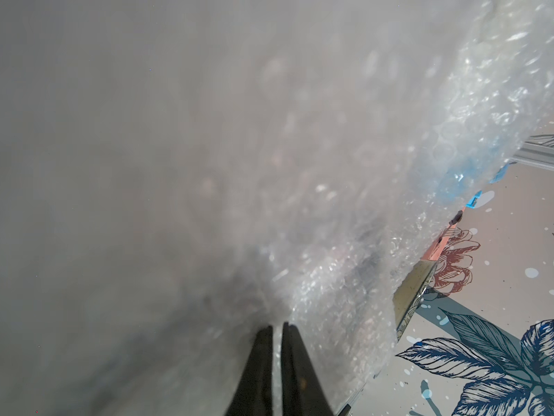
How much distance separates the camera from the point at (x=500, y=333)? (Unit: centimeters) 60.5 centimeters or so.
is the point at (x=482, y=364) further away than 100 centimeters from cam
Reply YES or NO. NO.
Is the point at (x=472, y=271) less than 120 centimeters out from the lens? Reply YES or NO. YES.
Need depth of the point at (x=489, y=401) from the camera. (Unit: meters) 0.593 meters or so.
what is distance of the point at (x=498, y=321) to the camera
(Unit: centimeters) Close to 61.1 centimeters.
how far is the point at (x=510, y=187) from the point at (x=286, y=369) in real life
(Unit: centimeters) Best guess: 87.6 centimeters.
